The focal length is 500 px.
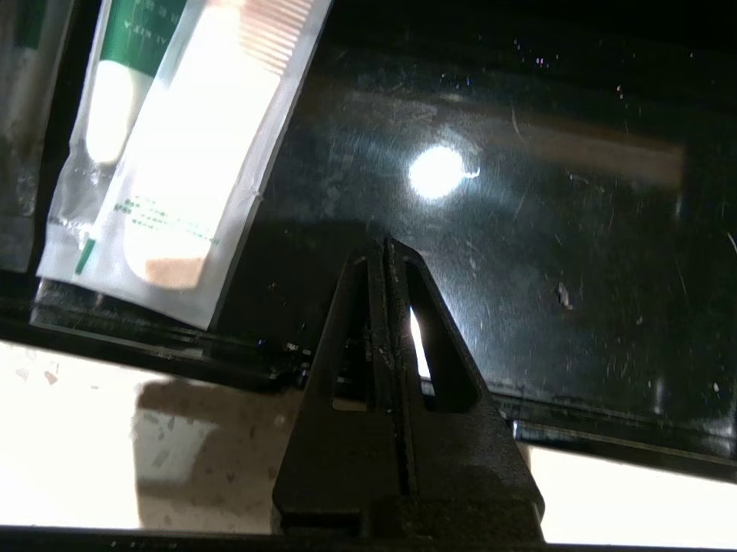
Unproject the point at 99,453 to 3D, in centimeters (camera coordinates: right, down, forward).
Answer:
(-7.9, 5.2, 13.9)

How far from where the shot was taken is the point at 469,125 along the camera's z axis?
148 millimetres

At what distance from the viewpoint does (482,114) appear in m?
0.149

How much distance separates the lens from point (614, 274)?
0.146 m

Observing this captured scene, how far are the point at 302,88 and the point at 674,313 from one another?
0.412 feet

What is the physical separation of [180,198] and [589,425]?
13.0 centimetres

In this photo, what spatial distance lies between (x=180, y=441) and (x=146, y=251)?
0.056 meters

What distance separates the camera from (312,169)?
0.145 metres

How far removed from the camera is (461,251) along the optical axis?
0.145 metres

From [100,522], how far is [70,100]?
12.0cm

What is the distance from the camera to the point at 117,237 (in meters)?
0.131

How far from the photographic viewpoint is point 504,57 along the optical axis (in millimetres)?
149

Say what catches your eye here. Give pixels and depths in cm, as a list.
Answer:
- drawer (540, 231): 14.7 cm

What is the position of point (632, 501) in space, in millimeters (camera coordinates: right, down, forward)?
(76, 65, 145)

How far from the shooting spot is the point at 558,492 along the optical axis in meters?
0.144
